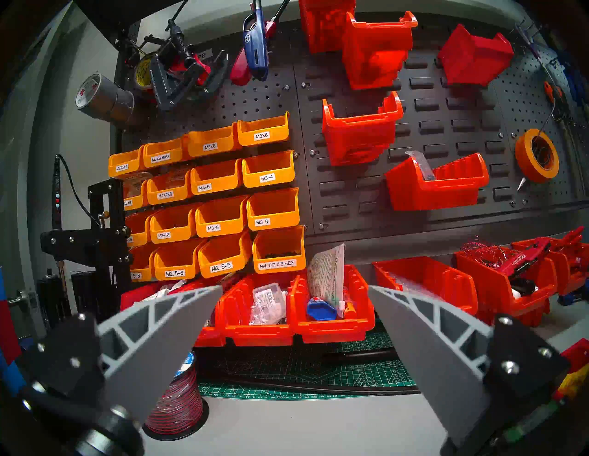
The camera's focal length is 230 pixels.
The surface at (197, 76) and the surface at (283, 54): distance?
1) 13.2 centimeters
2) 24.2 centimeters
2
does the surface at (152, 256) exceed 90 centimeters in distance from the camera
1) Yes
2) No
2
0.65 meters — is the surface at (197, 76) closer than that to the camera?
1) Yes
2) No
1
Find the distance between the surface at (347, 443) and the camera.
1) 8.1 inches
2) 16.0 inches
1
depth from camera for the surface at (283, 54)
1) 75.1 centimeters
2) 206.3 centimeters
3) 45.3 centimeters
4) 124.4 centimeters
3
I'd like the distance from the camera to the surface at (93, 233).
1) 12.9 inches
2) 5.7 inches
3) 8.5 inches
1
